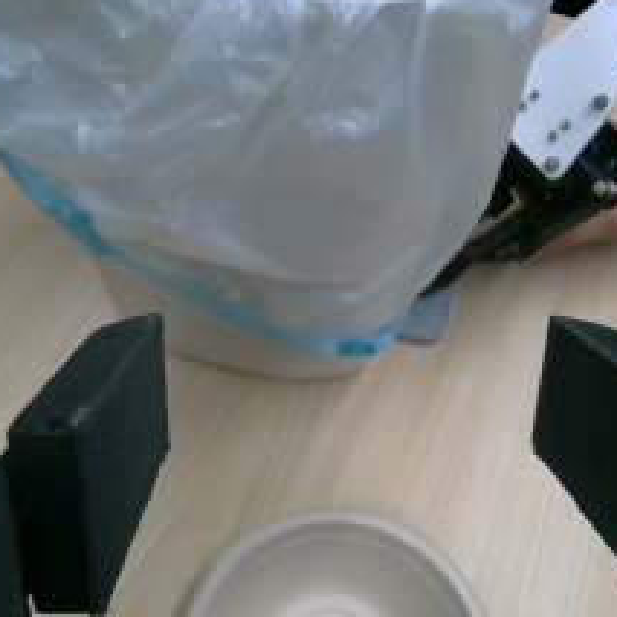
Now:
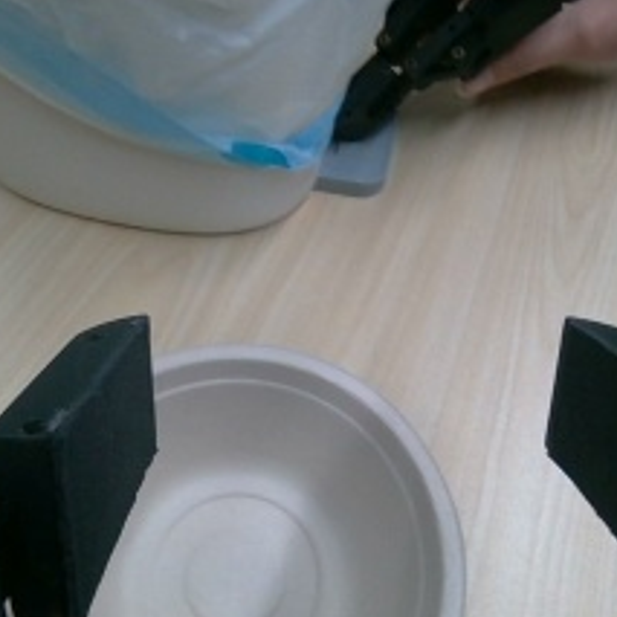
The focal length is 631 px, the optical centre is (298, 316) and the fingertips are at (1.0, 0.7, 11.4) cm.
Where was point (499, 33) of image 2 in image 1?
[546, 234]
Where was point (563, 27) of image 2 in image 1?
[599, 220]
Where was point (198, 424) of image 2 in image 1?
[301, 563]
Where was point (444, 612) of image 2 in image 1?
out of view
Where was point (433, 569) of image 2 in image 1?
out of view
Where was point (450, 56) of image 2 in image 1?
[506, 250]
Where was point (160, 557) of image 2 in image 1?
out of view
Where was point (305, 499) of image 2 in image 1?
[377, 613]
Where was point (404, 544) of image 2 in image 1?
out of view
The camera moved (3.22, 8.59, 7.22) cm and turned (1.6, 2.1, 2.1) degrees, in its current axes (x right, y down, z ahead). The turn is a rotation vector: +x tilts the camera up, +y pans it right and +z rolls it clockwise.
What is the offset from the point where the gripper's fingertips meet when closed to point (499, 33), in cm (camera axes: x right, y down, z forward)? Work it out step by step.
Same point in image 1: (546, 234)
Lens distortion: small
With the camera's turn undone = (546, 234) rotated by (-1.6, -2.1, -2.1) degrees = (516, 244)
Disparity in y = 244 - 33 = 211 px
Pixels from centre = 244 - 316 = -72 px
Depth = (focal length · move down - pixels from centre · move ahead) / disparity = (631 · 8.59 - (-72) · 7.22) / 211 = (5420.29 - (-519.84)) / 211 = 5940.13 / 211 = 28.2 cm
Right of the camera ≈ 9.1 cm
Down from the camera ≈ -12.8 cm
From the fingertips = (right, down, depth) - fingertips = (9.1, -12.8, 28.2) - (1.0, 0.7, 11.4) = (8.1, -13.5, 16.8) cm
Would closing now pinch that exact spot? no
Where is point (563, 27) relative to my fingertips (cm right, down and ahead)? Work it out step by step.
Same point in image 1: (599, 220)
Lens distortion: small
With the camera's turn undone = (599, 220) rotated by (-1.6, -2.1, -2.1) degrees = (567, 229)
Disparity in y = 229 - 27 = 202 px
Pixels from centre = 229 - 316 = -87 px
Depth = (focal length · move down - pixels from centre · move ahead) / disparity = (631 · 8.59 - (-87) · 7.22) / 202 = (5420.29 - (-628.14)) / 202 = 6048.43 / 202 = 29.9 cm
Right of the camera ≈ 12.7 cm
Down from the camera ≈ -13.9 cm
From the fingertips = (right, down, depth) - fingertips = (12.7, -13.9, 29.9) - (1.0, 0.7, 11.4) = (11.7, -14.6, 18.5) cm
Would closing now pinch that exact spot? no
